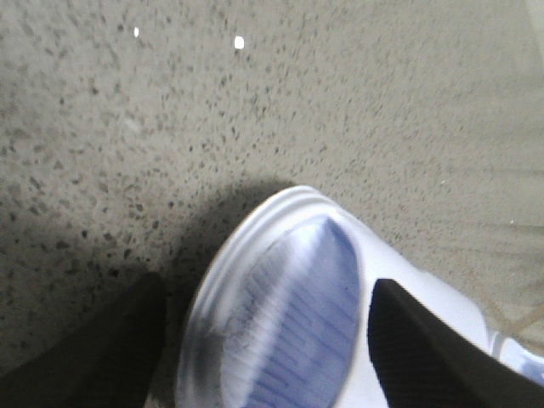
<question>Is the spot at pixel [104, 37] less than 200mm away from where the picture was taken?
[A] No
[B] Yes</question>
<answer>[B]</answer>
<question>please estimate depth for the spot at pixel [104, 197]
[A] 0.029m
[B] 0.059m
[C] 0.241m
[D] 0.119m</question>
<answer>[D]</answer>
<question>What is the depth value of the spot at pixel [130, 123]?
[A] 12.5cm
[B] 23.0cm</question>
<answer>[A]</answer>
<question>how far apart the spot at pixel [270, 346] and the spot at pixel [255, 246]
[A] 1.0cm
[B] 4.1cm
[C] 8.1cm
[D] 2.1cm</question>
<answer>[B]</answer>
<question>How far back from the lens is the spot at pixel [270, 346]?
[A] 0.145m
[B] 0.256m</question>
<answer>[A]</answer>
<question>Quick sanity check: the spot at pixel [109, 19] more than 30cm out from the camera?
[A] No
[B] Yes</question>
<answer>[A]</answer>
